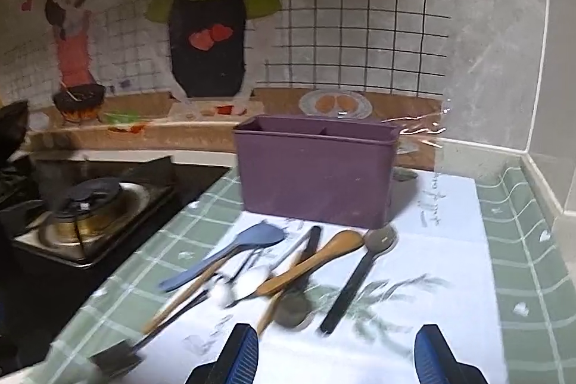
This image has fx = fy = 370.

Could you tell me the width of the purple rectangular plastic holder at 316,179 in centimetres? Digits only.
18.2

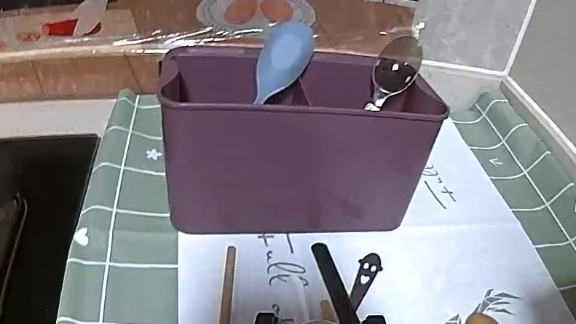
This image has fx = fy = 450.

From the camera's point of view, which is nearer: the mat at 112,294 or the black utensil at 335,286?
mat

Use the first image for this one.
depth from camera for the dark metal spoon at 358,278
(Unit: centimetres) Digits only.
35.5

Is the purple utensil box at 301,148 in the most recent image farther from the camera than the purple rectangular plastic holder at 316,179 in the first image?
No

